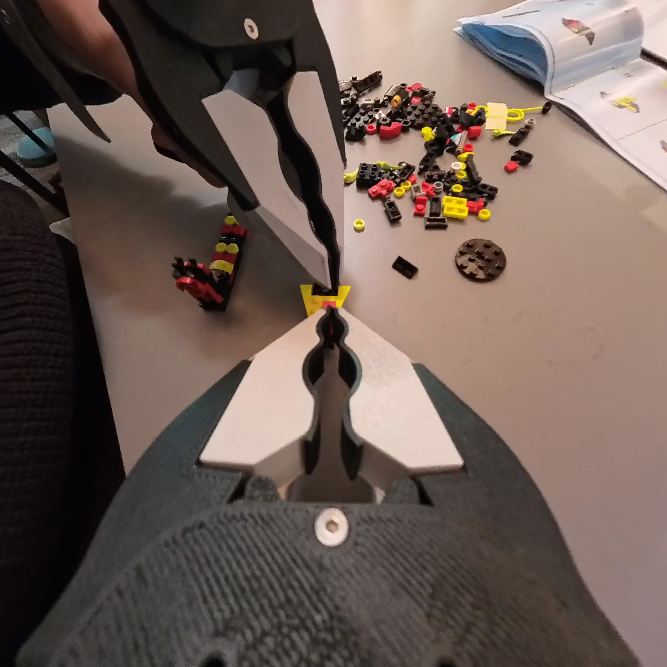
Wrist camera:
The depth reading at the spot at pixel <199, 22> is 10 cm.
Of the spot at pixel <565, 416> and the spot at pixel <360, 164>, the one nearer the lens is the spot at pixel <565, 416>.
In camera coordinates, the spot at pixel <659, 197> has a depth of 20 cm.
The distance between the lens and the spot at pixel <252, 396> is 8 cm.
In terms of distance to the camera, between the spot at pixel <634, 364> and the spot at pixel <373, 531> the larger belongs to the spot at pixel <634, 364>.
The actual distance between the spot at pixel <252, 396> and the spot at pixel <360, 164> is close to 21 cm.
